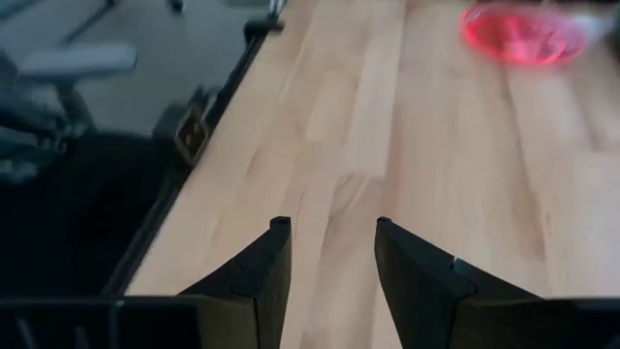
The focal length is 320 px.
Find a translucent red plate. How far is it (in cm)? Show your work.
Pixel: (526, 34)
Edges: (462, 29), (585, 39)
Size in the image = sqrt((585 - 462)^2 + (39 - 29)^2) = 123 px
True size: about 16.5 cm
Depth = focal length * true size / size in the image = 320 * 16.5 / 123 = 42.9 cm
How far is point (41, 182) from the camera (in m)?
0.43
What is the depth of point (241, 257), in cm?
7.5
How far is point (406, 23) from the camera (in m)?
0.47
